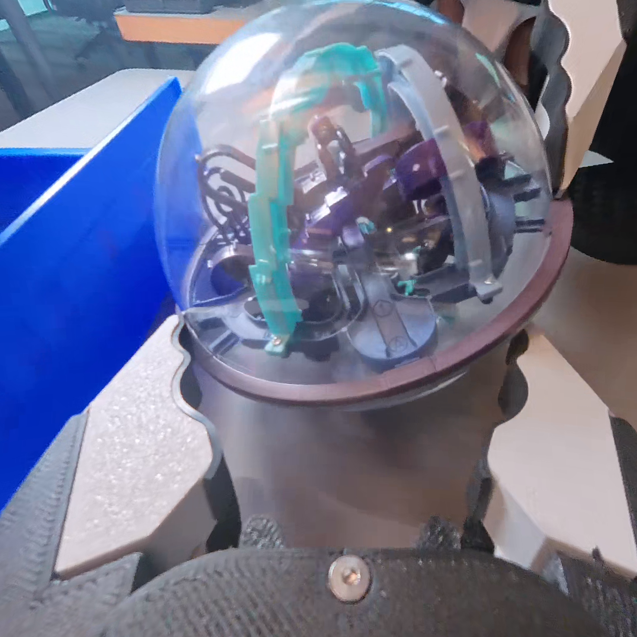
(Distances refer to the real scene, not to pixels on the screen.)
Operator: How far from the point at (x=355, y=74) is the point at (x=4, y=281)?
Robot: The distance is about 13.2 cm.
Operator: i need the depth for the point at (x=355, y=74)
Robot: The depth is 10.3 cm.
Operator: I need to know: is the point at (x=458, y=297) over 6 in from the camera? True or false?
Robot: false
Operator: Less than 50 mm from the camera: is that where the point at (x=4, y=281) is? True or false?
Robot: false
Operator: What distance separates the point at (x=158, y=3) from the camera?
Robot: Roughly 63.2 cm from the viewpoint.
